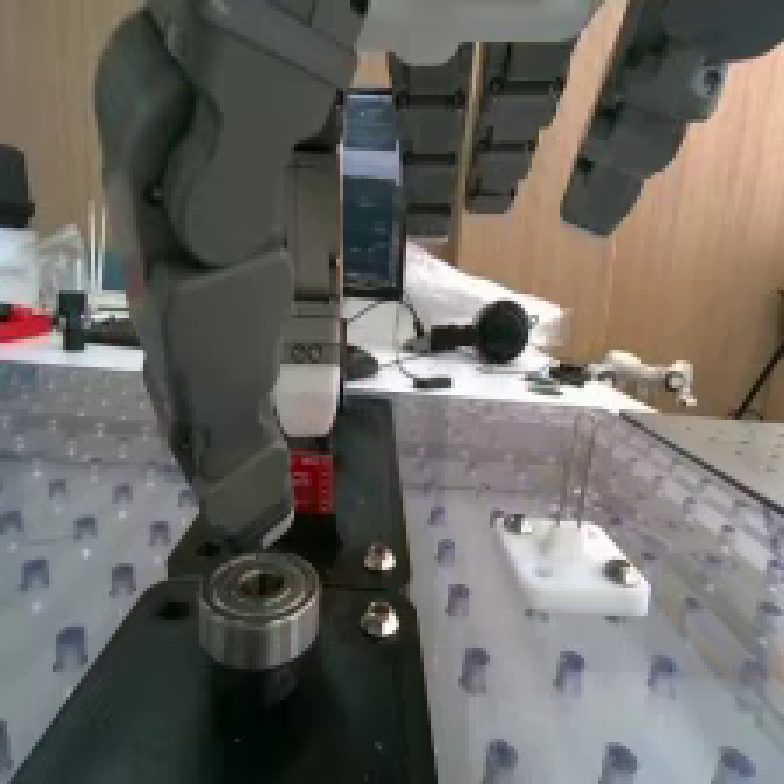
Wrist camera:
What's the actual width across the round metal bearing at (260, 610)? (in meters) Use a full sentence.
The physical width of the round metal bearing at (260, 610) comes out to 0.021 meters.
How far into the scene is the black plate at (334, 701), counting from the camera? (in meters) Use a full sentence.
In this image, the depth of the black plate at (334, 701) is roughly 0.095 meters.
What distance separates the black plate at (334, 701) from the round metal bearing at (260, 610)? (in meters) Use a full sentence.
The black plate at (334, 701) and the round metal bearing at (260, 610) are 0.021 meters apart.
